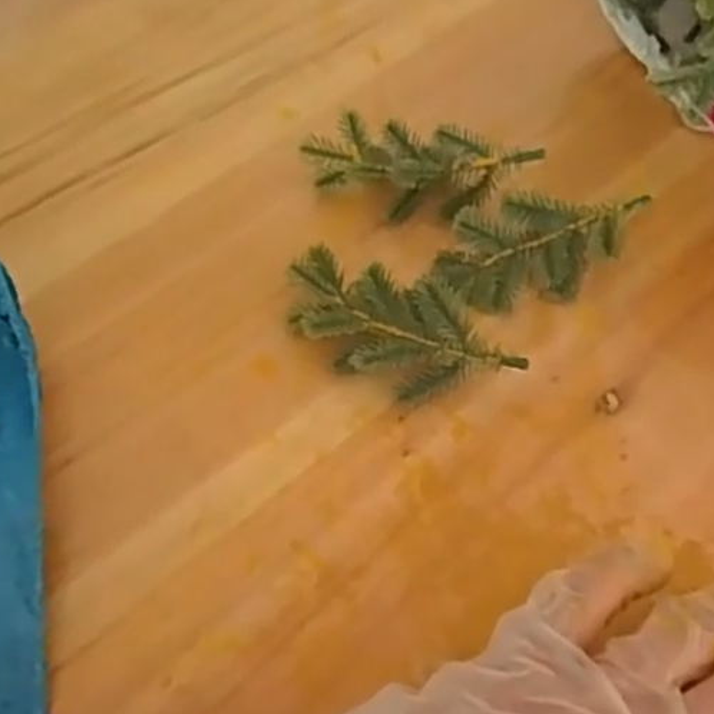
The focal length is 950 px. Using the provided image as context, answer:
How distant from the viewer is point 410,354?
32.2 cm

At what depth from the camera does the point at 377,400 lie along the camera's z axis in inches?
13.16

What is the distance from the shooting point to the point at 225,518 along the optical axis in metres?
0.313

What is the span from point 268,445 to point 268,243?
93mm

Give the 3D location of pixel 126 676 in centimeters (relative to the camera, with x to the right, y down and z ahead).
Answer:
(-6.8, 9.4, 28.7)

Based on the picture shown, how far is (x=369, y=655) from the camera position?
285 mm

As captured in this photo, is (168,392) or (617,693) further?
(168,392)

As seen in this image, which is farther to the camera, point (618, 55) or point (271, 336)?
point (618, 55)

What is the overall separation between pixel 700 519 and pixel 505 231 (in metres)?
0.123

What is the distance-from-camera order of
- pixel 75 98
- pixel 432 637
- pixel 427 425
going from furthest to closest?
pixel 75 98 > pixel 427 425 > pixel 432 637

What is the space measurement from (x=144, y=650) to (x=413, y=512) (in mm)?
92

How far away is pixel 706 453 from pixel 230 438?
0.161 m

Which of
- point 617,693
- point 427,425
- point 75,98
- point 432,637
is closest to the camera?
point 617,693

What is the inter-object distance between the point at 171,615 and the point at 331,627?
4.9 centimetres

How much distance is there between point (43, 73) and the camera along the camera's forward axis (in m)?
0.464

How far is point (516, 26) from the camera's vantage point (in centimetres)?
44.7

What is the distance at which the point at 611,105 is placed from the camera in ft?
1.365

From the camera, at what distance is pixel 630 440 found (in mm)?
316

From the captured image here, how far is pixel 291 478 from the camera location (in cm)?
32.0

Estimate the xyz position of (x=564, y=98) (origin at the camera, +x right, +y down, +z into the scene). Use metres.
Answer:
(0.093, -0.117, 0.422)

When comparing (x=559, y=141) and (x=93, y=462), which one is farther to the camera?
(x=559, y=141)

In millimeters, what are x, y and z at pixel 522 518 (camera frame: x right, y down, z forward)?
(53, 51, 303)

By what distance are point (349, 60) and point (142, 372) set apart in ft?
0.604
